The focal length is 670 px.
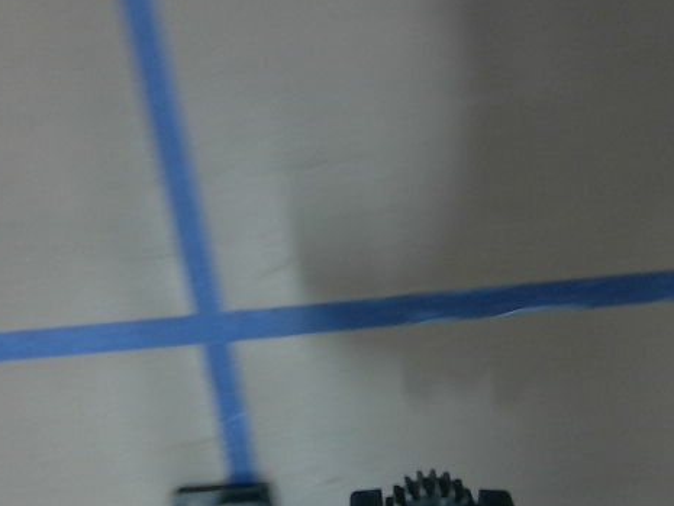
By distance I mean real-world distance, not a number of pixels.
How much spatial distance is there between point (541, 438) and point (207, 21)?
0.553 feet

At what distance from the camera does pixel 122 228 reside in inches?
8.52

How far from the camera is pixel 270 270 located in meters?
0.216

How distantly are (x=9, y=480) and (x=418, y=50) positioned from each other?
0.198m

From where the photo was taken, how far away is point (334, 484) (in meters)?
0.227

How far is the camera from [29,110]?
0.212 m

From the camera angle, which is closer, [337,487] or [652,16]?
[652,16]

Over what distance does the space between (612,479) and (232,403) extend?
13.1 centimetres

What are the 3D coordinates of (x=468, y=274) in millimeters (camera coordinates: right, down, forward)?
(42, 7, 211)

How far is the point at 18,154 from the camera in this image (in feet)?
0.704

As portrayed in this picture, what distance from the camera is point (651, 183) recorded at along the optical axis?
20.2 centimetres

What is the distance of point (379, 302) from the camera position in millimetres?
215

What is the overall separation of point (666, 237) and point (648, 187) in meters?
0.017

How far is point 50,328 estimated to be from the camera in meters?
0.224

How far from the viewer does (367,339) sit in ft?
0.714

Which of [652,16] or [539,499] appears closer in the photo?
[652,16]

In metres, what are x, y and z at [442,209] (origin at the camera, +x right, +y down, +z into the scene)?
(0.033, -0.013, 0.208)

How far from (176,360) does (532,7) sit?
15.5 centimetres

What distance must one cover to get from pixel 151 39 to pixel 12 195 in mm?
65

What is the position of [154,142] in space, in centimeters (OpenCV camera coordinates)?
(-5.5, -3.3, 21.1)

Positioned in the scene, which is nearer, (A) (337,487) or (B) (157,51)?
(B) (157,51)
